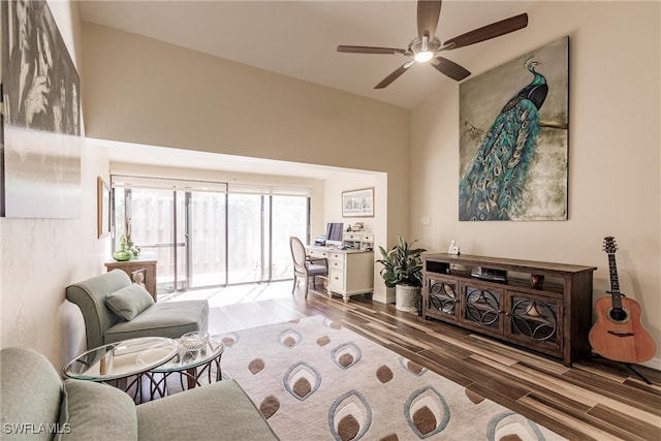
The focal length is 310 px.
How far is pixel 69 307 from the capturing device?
85.6 inches

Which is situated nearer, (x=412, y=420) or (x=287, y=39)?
(x=412, y=420)

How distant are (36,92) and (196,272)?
15.4ft

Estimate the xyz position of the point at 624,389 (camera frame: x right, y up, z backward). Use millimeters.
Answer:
(2108, -1215, -2213)

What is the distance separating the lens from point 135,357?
5.69ft

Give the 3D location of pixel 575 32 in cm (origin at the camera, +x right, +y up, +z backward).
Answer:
(236, 181, -297)

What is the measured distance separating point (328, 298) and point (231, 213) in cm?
254

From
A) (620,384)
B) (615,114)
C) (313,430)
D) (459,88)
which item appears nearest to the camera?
(313,430)

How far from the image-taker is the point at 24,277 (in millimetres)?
1348

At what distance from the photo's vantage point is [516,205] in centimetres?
339

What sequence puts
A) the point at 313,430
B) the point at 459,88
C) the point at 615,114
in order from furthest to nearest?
the point at 459,88 > the point at 615,114 > the point at 313,430

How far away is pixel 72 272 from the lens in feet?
7.30

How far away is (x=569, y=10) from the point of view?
300 cm

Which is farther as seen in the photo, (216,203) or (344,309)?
(216,203)

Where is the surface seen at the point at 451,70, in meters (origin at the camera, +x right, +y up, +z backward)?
(1.05, 1.30, -2.68)

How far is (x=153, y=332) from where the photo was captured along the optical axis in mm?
2189

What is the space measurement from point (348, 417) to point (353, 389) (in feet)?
1.01

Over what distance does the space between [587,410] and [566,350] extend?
0.68 m

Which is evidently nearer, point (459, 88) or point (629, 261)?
point (629, 261)

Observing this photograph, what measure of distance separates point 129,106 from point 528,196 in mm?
4041

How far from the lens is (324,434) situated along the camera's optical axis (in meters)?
1.78

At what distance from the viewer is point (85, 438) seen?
0.89 meters

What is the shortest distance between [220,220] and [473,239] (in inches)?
171
